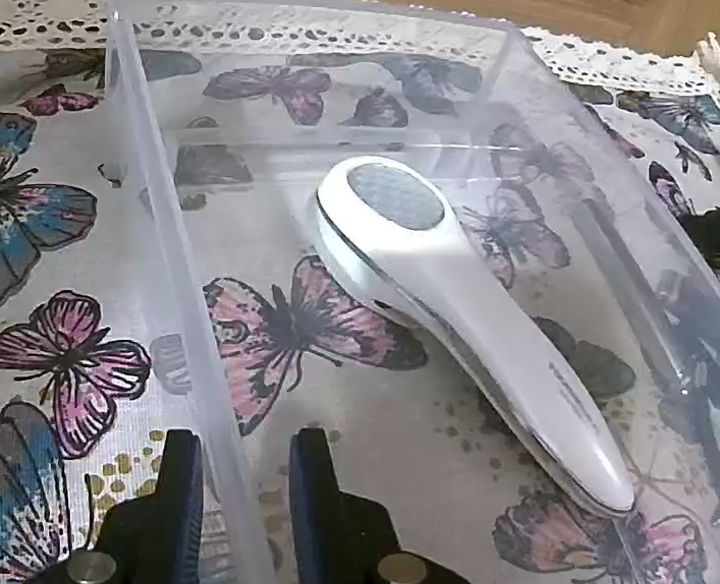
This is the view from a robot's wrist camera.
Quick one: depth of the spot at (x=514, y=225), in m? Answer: 0.274 m
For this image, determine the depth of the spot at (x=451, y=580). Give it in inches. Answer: 3.0 in
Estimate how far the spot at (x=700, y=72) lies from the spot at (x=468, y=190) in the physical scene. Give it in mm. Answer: 314 mm
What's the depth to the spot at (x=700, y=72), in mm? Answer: 438 mm
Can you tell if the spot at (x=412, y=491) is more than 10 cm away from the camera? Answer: Yes
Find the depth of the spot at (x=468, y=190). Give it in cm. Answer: 27.8 cm
